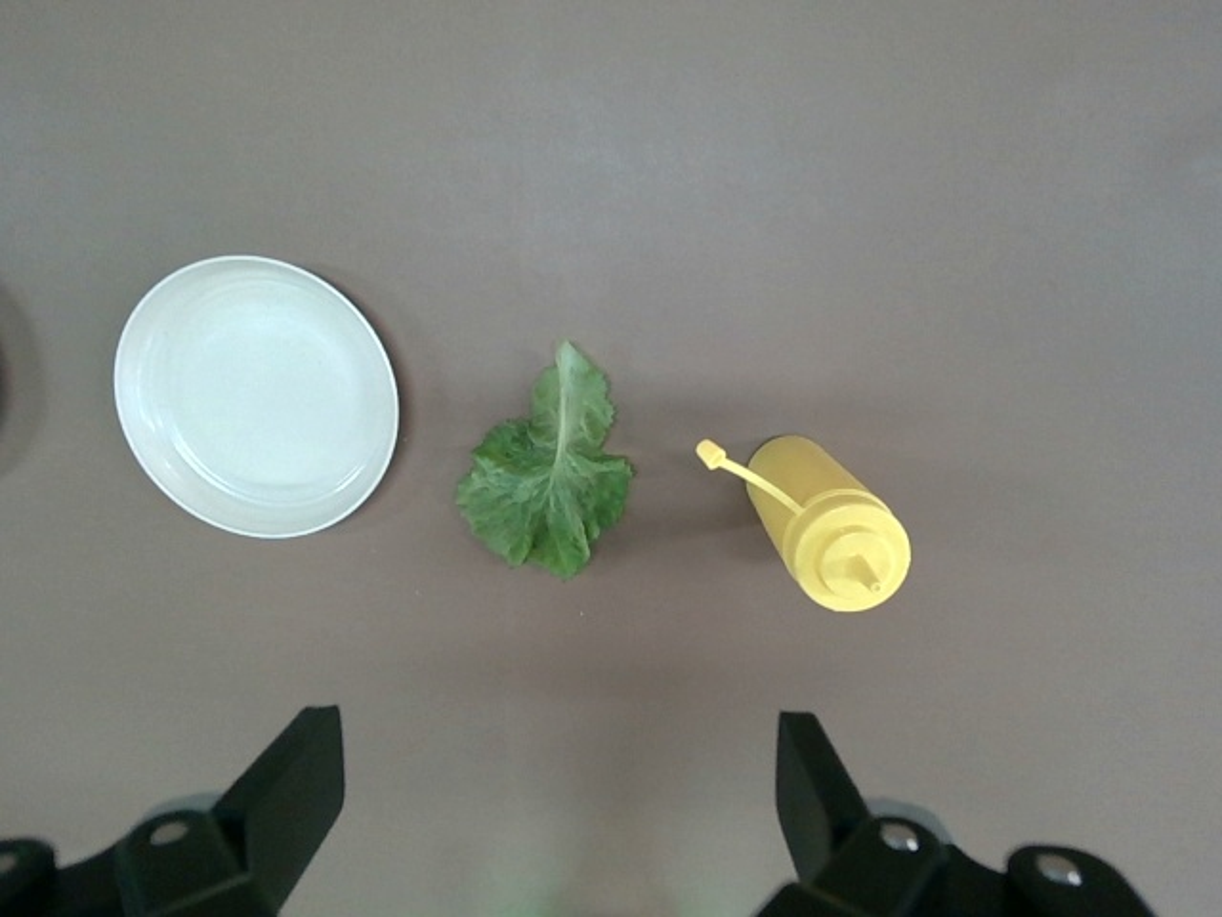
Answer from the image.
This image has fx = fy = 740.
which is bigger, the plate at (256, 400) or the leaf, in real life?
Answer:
plate
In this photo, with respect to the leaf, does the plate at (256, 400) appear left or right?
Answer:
left
